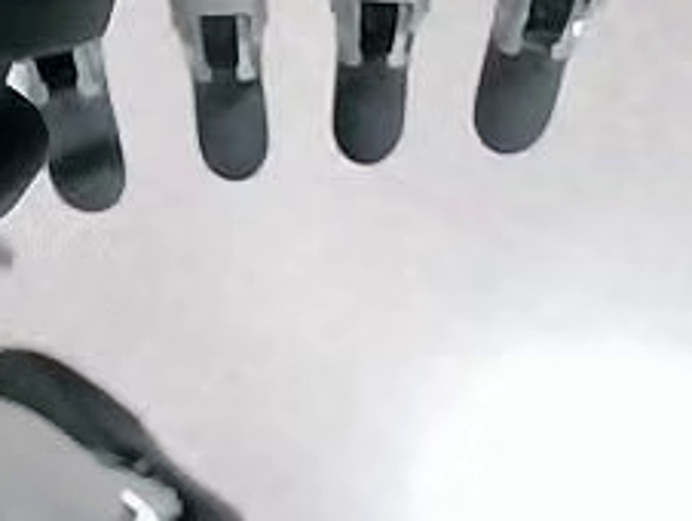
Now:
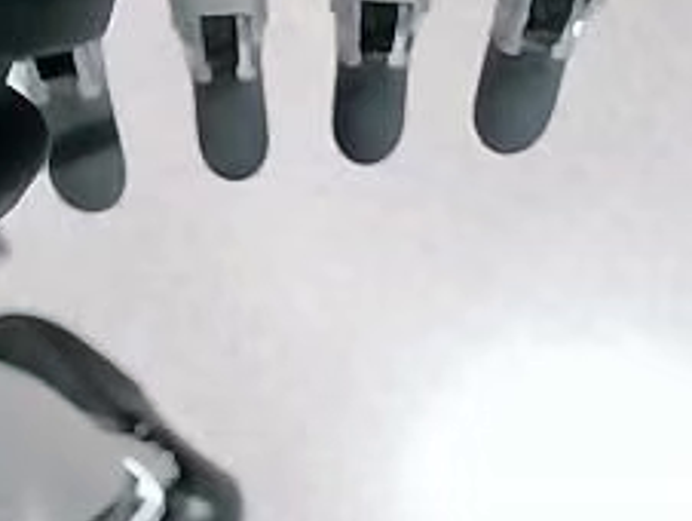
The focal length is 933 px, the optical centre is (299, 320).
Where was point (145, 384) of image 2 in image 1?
[145, 417]
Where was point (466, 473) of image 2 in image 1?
[476, 495]
